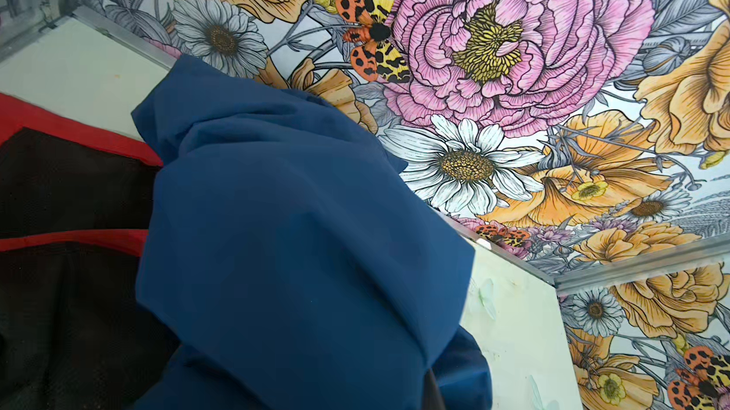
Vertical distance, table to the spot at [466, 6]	312mm
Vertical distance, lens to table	406mm
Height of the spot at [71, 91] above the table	0mm
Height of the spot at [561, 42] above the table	363mm
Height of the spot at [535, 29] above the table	350mm
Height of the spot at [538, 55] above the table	334mm
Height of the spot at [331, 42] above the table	160mm
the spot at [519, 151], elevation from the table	213mm
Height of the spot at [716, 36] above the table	486mm
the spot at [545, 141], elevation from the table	257mm
